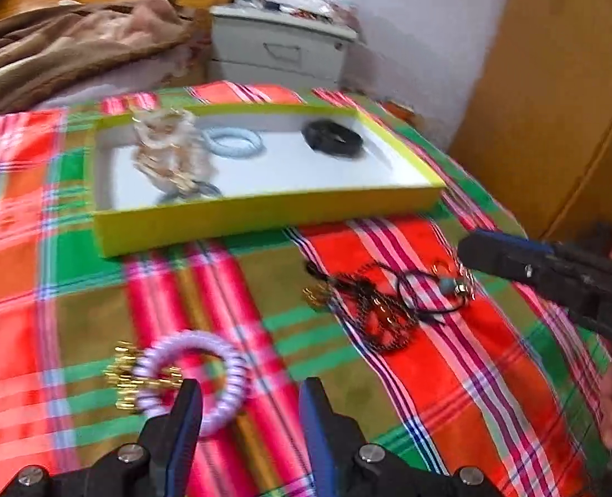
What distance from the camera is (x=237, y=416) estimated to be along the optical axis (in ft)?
0.451

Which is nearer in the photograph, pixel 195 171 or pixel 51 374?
pixel 51 374

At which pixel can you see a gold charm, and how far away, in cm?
[126,377], 13.3 cm

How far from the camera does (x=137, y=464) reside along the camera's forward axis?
61mm

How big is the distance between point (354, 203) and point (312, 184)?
5.1 centimetres

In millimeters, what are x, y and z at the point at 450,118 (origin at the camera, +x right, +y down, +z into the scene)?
(678, -609, 1402)

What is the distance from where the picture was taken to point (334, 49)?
33.80 inches

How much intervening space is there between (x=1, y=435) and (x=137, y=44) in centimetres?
79.4

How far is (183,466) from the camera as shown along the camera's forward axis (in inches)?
2.78

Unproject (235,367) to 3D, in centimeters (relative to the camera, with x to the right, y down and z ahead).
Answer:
(-3.3, 5.6, 15.1)

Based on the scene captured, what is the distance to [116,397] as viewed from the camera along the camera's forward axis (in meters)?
0.125

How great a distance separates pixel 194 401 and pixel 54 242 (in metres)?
0.160

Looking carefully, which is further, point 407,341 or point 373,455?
point 407,341

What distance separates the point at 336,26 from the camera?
829 mm

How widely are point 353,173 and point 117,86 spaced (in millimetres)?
491

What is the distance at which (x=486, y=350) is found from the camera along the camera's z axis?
209 mm

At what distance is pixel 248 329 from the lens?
0.566 feet

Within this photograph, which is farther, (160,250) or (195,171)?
(195,171)
